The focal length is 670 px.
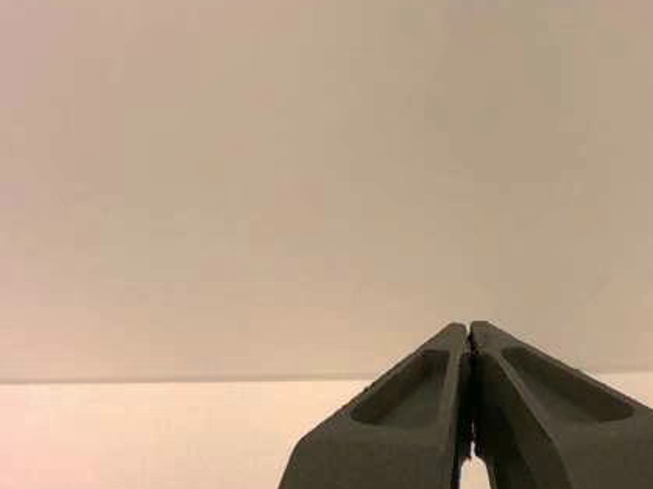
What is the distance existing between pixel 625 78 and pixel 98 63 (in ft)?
1.328

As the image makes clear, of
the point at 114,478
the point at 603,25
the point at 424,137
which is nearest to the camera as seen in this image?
the point at 603,25

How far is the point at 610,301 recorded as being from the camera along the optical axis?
21.64 inches

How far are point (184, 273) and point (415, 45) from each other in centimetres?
29.8

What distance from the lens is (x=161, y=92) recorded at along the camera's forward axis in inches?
21.55

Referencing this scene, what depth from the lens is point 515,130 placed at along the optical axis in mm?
496

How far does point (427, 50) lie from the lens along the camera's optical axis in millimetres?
482

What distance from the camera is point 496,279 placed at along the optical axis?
1.845 ft

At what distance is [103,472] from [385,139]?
377mm

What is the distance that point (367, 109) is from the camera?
51.4 centimetres

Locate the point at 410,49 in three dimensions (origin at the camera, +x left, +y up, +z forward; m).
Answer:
(-0.063, 0.145, 0.484)

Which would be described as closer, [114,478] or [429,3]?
[429,3]

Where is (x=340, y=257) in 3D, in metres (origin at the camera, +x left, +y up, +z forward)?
(-0.015, -0.011, 0.585)

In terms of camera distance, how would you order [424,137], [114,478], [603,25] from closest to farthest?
[603,25] → [424,137] → [114,478]

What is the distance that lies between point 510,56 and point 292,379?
1.223 feet

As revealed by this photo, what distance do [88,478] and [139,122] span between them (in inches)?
12.11

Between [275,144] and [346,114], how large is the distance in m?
0.066

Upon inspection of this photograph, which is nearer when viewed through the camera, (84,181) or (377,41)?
(377,41)

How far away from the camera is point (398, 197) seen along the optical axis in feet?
1.788

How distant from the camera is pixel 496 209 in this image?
1.742 feet

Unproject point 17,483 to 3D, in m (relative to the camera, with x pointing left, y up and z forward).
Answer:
(0.261, -0.206, 0.620)

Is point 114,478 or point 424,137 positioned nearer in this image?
point 424,137

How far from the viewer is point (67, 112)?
576mm
